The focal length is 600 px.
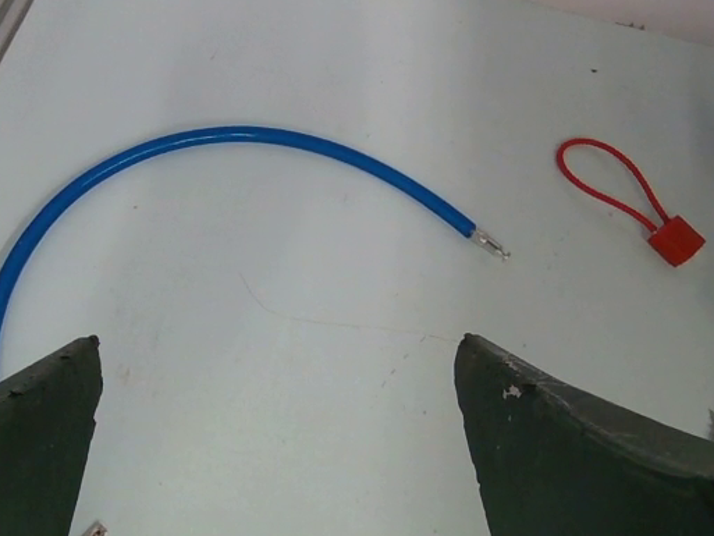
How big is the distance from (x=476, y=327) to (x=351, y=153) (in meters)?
0.167

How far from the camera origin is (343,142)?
49.9 centimetres

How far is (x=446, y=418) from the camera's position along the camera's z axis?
0.412 metres

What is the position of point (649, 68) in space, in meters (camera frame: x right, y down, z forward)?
(0.285, -0.196, 0.629)

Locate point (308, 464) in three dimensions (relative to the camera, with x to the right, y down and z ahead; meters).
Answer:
(-0.031, 0.124, 0.375)

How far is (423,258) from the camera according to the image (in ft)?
1.529

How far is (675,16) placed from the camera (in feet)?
2.143

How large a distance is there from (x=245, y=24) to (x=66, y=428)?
490mm

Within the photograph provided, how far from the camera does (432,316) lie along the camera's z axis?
44.4cm

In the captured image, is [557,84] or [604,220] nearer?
[604,220]

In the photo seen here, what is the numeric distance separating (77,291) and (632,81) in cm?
54.4

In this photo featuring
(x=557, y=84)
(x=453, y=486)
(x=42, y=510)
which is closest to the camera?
(x=42, y=510)

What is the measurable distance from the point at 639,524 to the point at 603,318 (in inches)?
16.92

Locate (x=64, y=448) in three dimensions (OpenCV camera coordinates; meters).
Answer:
(-0.060, 0.037, 0.116)

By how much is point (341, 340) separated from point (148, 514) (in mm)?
167

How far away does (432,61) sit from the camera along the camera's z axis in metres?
0.566

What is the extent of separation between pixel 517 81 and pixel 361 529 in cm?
42.1

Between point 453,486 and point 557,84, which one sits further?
point 557,84

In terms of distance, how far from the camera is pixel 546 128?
1.834ft

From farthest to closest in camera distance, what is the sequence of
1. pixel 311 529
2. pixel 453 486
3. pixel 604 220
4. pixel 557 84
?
1. pixel 557 84
2. pixel 604 220
3. pixel 453 486
4. pixel 311 529

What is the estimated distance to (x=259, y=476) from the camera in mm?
364

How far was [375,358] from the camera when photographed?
0.419m

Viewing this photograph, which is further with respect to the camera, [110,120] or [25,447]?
[110,120]
